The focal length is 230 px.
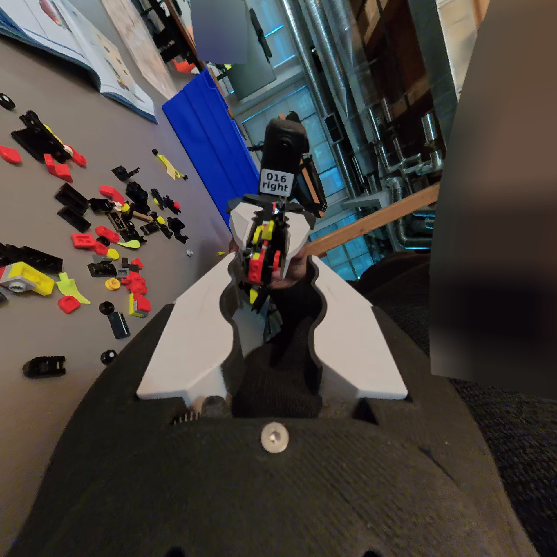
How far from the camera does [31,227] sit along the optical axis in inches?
4.78

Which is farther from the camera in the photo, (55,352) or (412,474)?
(55,352)

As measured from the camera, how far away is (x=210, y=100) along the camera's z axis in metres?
0.404

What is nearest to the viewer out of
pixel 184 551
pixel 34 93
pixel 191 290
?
pixel 184 551

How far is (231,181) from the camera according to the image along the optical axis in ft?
1.496

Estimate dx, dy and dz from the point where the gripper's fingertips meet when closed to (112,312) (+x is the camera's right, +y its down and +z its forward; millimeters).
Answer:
(-101, 35, -11)

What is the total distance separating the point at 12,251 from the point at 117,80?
0.284 m

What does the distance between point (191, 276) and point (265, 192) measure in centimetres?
13.9

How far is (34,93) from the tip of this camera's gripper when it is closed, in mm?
202

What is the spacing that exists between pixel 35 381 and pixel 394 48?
5047 mm

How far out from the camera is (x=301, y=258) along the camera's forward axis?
28.9 cm

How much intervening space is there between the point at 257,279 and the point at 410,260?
0.323 metres

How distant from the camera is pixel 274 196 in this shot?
299mm

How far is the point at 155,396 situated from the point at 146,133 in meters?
0.361

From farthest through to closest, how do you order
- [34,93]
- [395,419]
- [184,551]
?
[34,93], [395,419], [184,551]

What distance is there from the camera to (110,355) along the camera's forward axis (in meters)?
0.128

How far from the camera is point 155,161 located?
0.978 ft

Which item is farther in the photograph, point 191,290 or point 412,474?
point 191,290

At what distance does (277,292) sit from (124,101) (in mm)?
335

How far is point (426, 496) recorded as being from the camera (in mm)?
42

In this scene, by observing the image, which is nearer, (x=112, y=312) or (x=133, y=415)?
(x=133, y=415)

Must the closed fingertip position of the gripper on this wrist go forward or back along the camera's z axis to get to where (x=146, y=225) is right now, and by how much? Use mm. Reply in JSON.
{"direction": "forward", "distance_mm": 60}

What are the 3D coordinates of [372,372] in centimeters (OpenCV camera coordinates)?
(2.7, 2.7, 6.8)

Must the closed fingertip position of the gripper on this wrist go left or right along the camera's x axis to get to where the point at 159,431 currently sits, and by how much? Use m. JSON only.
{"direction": "left", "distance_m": 0.028}

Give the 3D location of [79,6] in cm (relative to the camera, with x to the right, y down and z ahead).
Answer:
(-24.1, -33.1, 28.4)

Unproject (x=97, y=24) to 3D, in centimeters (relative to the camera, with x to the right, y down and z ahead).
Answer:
(-24.0, -33.6, 30.9)

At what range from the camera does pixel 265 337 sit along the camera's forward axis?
1.461 feet
